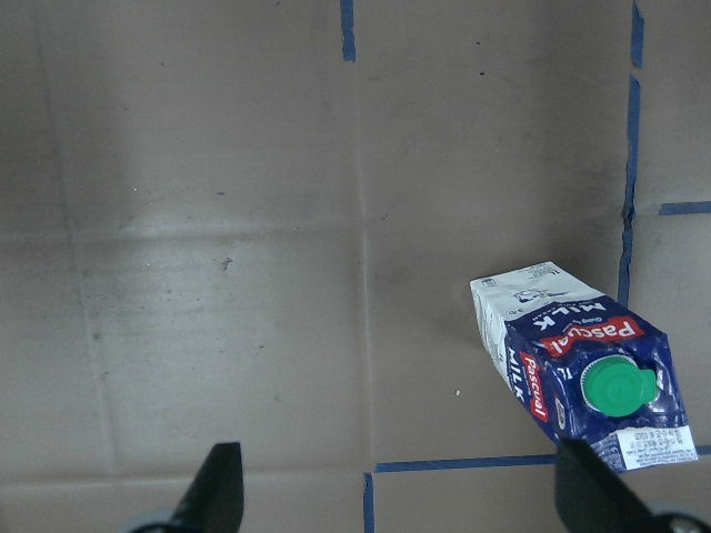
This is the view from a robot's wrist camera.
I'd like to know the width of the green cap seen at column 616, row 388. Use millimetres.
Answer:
38mm.
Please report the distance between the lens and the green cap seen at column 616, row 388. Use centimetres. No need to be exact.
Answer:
28cm.
